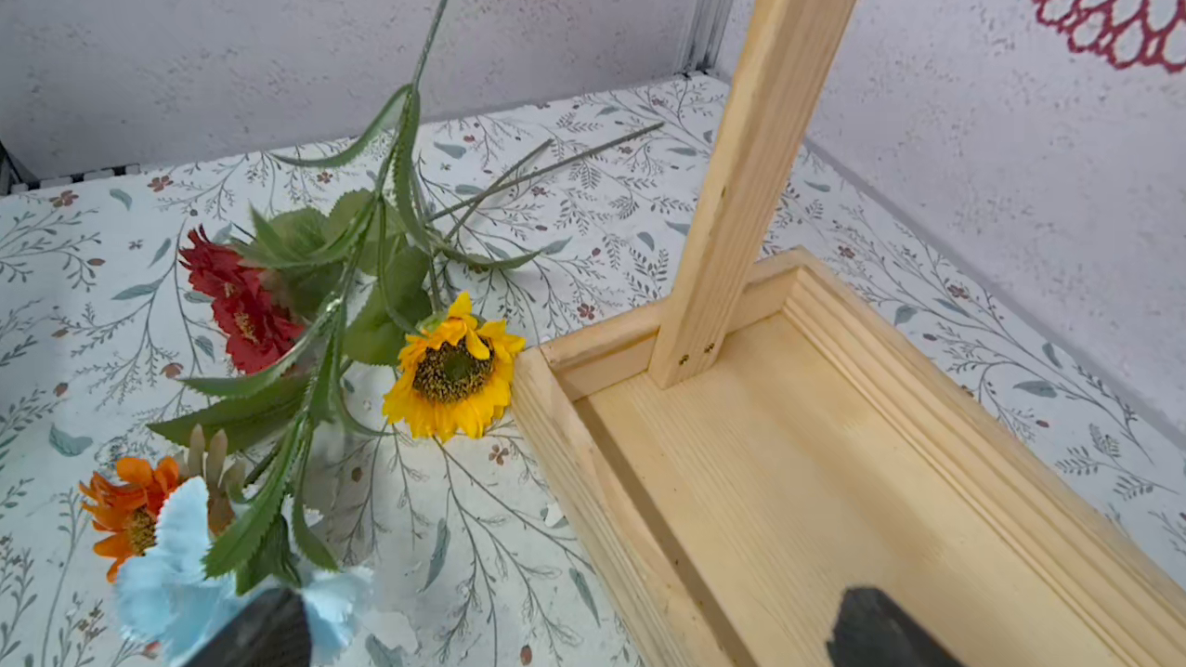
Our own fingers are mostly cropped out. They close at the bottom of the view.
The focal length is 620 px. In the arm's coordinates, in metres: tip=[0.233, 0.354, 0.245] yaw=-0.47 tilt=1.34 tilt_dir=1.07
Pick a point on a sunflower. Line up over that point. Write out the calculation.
Sunflower: pixel (457, 362)
Spot straight below the gripper: below the picture
Offset right in the picture ≈ -0.051 m
Offset up in the picture ≈ 0.212 m
Picture right, in the arm's axes = (cos(yaw), sin(yaw)) = (cos(-0.47), sin(-0.47)) = (0.892, -0.453)
Picture up, in the arm's axes = (-sin(yaw), cos(yaw)) = (0.453, 0.892)
Move = offset right × picture right + offset up × picture up = -0.051 × (0.892, -0.453) + 0.212 × (0.453, 0.892) = (0.051, 0.212) m
Goal = tip + move = (0.233, 0.354) + (0.051, 0.212) = (0.284, 0.566) m
Length of the move = √(0.051² + 0.212²) = 0.218 m
Already lined up (within 0.02 m)? 0.218 ≥ 0.02, so no
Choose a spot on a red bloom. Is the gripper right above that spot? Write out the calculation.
Red bloom: pixel (258, 323)
Spot straight below the gripper: below the picture
Offset right in the picture ≈ -0.165 m
Offset up in the picture ≈ 0.216 m
Picture right, in the arm's axes = (cos(yaw), sin(yaw)) = (cos(-0.47), sin(-0.47)) = (0.892, -0.453)
Picture up, in the arm's axes = (-sin(yaw), cos(yaw)) = (0.453, 0.892)
Move = offset right × picture right + offset up × picture up = -0.165 × (0.892, -0.453) + 0.216 × (0.453, 0.892) = (-0.049, 0.267) m
Goal = tip + move = (0.233, 0.354) + (-0.049, 0.267) = (0.184, 0.621) m
Length of the move = √((-0.049)² + 0.267²) = 0.271 m
Lined up (within 0.02 m)? 0.271 ≥ 0.02, so no
